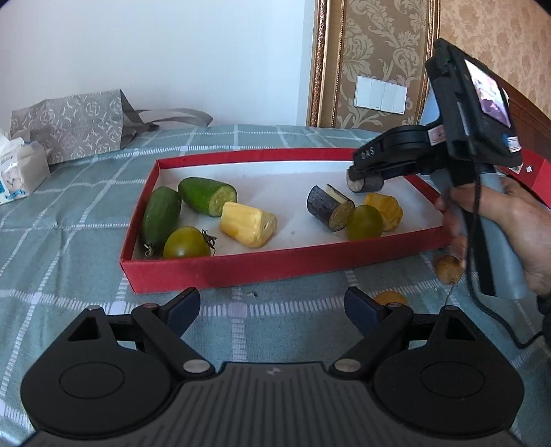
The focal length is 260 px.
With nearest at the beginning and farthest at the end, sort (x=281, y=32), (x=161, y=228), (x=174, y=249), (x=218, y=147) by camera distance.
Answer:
(x=174, y=249)
(x=161, y=228)
(x=218, y=147)
(x=281, y=32)

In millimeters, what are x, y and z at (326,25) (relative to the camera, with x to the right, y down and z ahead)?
(136, -510, 487)

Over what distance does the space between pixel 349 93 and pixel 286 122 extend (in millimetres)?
211

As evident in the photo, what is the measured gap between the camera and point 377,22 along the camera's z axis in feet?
1.615

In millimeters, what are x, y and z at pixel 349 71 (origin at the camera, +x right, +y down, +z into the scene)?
(205, -423, 576)

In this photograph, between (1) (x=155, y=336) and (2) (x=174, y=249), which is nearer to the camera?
(1) (x=155, y=336)

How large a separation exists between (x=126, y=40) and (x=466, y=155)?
815 millimetres

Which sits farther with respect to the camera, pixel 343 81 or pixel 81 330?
pixel 343 81

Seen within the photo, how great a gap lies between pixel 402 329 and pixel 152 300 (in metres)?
0.159

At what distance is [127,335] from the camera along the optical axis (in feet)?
0.268

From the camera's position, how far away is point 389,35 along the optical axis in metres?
0.517

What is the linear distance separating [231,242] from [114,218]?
14.2cm

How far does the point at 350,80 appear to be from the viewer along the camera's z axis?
592 mm

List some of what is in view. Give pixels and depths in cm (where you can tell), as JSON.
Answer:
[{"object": "tissue pack", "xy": [19, 172]}, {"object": "green fruit", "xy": [364, 222], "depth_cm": 21.2}, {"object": "grey paper bag", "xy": [72, 127], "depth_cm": 35.0}, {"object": "yellow chunk", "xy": [249, 224], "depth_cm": 20.4}, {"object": "green tomato", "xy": [186, 243], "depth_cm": 17.2}, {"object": "green checked cloth", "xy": [69, 248], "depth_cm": 19.9}]

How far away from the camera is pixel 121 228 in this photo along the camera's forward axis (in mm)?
231

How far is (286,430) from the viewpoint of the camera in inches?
1.55

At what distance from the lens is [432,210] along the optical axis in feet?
0.883

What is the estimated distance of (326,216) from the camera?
9.10 inches
